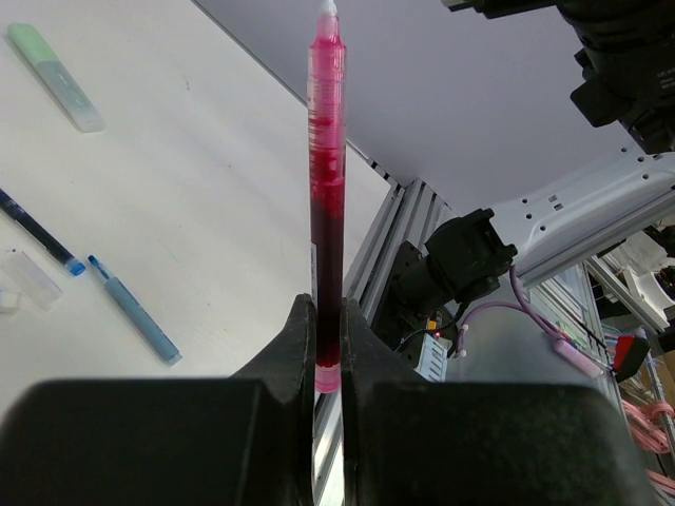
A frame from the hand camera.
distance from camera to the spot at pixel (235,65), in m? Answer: Approximately 0.590 meters.
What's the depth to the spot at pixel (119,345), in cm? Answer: Approximately 29.6 centimeters.
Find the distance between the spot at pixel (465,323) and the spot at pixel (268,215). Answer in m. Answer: Approximately 0.318 meters.
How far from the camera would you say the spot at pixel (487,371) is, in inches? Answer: Approximately 22.4 inches.
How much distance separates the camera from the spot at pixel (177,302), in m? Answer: Approximately 0.341 meters.
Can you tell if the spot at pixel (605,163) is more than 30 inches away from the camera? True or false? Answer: False.
